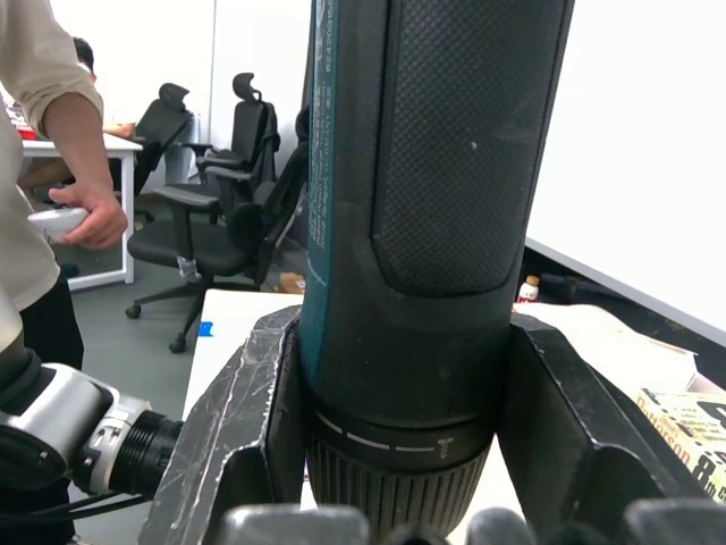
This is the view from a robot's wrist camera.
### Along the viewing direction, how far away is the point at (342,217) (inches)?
Roughly 2.5in from the viewpoint.

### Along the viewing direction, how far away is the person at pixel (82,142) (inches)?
Roughly 26.0in from the viewpoint.

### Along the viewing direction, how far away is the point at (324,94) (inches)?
Roughly 2.5in from the viewpoint.

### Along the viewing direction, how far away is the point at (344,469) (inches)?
Roughly 3.1in from the viewpoint.

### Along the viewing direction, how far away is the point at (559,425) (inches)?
Roughly 2.5in from the viewpoint.

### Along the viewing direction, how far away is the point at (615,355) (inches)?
Roughly 26.6in from the viewpoint.

